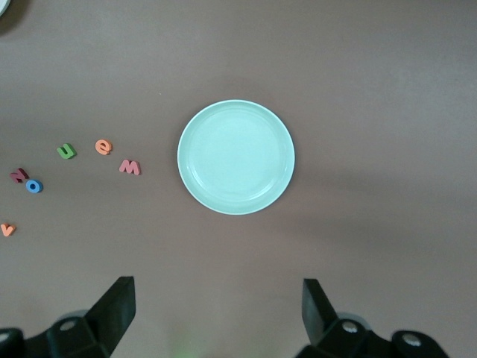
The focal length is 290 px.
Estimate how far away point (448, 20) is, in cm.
44.7
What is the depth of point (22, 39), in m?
0.471
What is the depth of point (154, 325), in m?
0.621
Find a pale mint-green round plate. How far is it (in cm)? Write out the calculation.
Location: (235, 152)
Endpoints: (177, 157), (294, 157)
Apparent span = 294 − 177 = 117 px
Real span ≈ 19.8 cm
Depth = focal length × real span ÷ apparent span = 290 × 19.8 ÷ 117 = 49.1 cm
